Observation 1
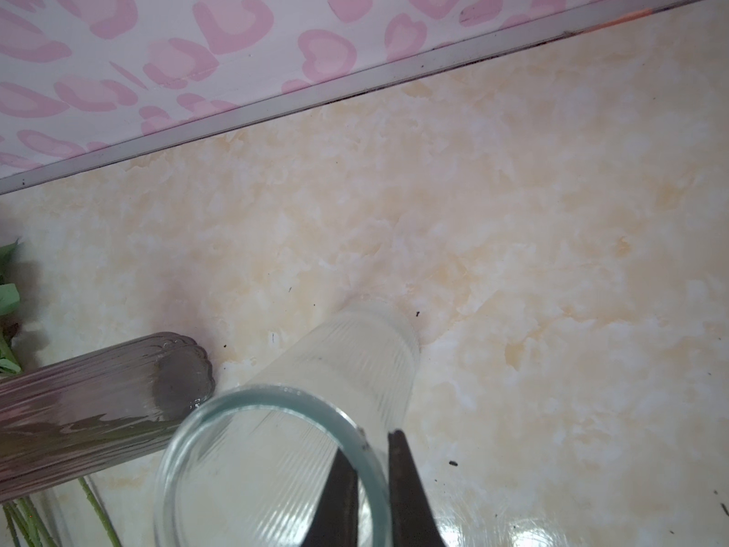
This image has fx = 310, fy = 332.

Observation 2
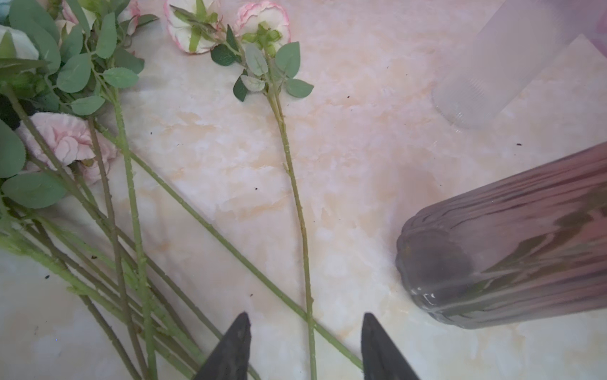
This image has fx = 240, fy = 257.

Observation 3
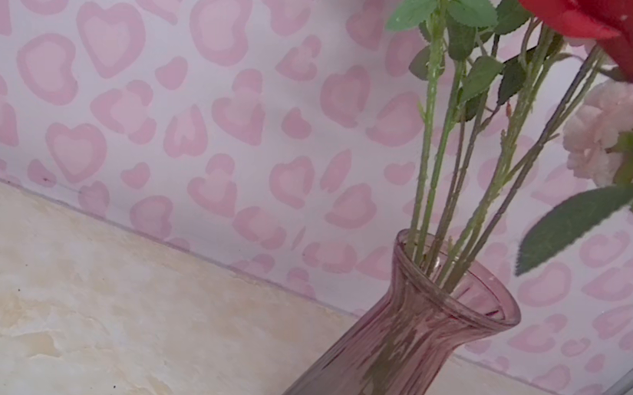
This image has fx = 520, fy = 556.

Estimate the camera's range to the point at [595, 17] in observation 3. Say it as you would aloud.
eighteen centimetres
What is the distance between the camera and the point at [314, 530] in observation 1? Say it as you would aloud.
six centimetres
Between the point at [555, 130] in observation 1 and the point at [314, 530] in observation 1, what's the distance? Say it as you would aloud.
thirty centimetres
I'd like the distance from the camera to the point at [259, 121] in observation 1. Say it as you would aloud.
thirty-three centimetres
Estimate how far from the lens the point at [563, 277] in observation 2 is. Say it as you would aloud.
twelve centimetres
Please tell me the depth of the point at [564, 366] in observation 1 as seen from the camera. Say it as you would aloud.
twenty-four centimetres
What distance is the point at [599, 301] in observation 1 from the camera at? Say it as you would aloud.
twenty-four centimetres
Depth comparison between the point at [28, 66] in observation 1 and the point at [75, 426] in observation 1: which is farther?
the point at [28, 66] in observation 1
